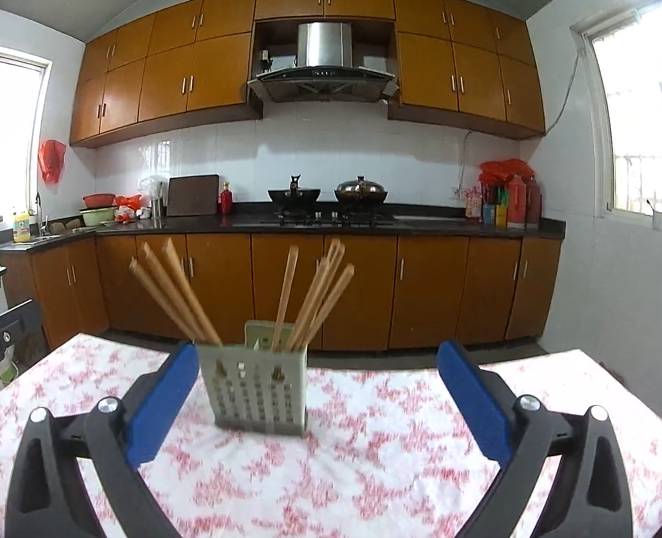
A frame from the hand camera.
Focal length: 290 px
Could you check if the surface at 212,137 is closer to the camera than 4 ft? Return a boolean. False
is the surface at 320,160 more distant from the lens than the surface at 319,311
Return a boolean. True
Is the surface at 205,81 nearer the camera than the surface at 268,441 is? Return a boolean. False
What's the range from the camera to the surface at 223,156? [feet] 6.0 ft.
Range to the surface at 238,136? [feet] 5.9 ft.
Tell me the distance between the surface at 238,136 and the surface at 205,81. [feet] 1.6 ft.
